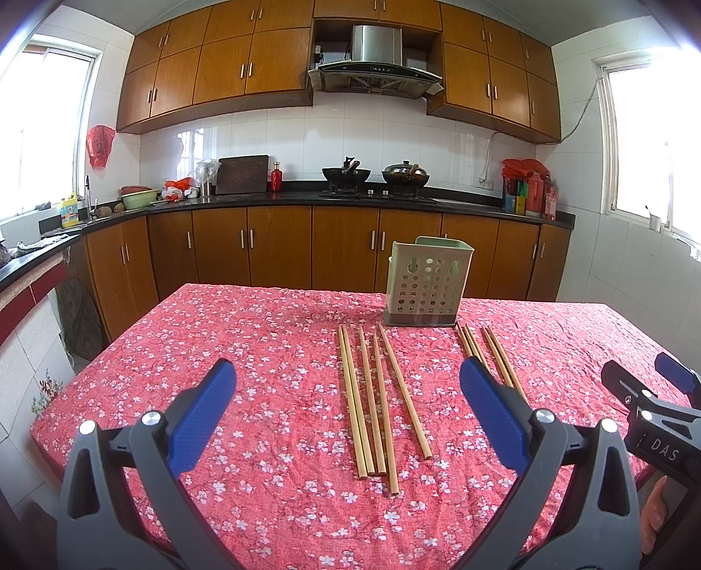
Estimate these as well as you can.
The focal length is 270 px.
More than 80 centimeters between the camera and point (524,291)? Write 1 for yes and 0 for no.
1
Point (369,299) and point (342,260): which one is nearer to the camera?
point (369,299)
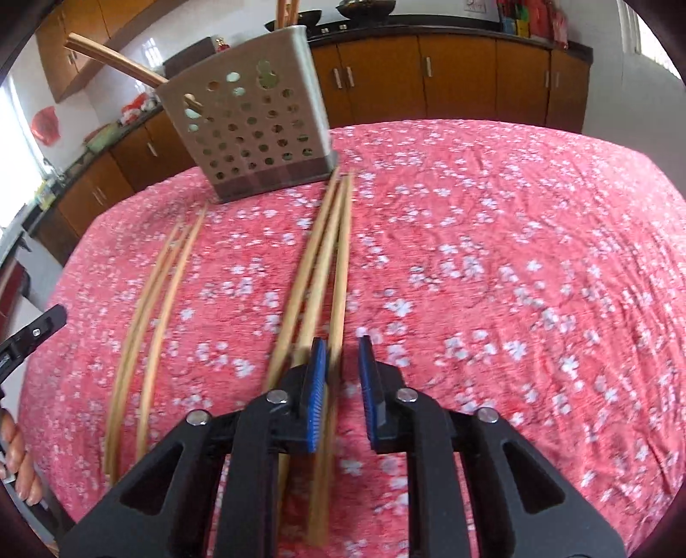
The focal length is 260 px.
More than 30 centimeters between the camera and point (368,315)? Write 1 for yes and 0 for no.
0
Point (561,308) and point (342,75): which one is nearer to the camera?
point (561,308)
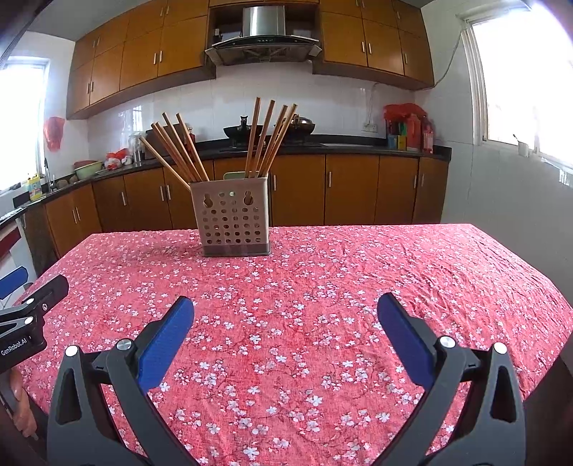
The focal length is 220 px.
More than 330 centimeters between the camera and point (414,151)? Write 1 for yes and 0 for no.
0
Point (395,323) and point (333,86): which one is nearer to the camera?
point (395,323)
